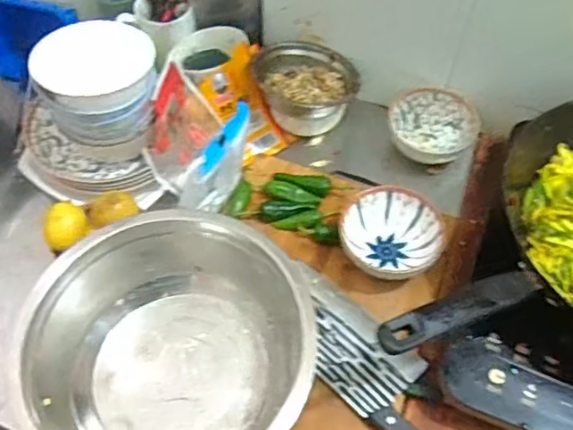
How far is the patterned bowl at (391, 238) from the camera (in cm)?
68.0
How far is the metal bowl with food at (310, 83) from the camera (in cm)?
81.3
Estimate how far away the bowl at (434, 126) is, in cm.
80.6
